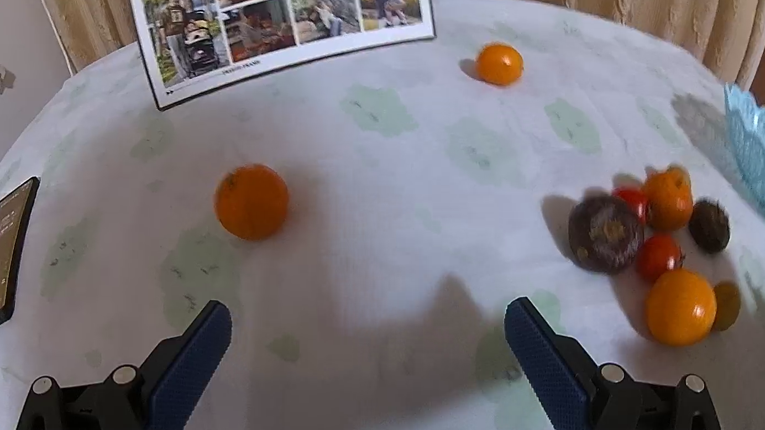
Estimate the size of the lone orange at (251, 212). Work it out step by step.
Real span ≈ 3.8 cm
Edge pixels: (251, 164), (251, 241)
Span in pixels = 241 - 164 = 77 px
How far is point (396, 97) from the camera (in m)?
0.25
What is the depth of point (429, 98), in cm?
24.8
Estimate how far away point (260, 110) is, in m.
0.25
